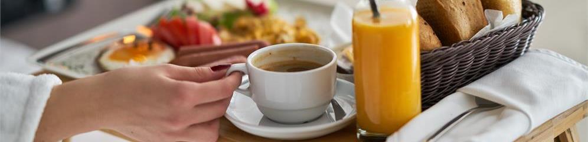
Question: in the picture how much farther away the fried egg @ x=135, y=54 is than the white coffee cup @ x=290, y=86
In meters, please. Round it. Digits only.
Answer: 0.51

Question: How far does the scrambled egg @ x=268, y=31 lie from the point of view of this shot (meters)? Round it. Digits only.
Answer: 1.50

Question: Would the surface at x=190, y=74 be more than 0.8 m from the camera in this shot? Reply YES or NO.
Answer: YES

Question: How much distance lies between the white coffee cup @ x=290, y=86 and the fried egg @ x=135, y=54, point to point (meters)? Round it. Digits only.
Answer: 0.56

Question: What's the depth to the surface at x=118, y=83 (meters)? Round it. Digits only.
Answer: 0.95

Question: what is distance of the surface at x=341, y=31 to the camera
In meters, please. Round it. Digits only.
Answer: 1.40

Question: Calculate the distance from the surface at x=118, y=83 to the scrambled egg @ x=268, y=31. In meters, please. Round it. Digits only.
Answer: 0.57

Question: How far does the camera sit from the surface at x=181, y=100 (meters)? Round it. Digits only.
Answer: 0.93

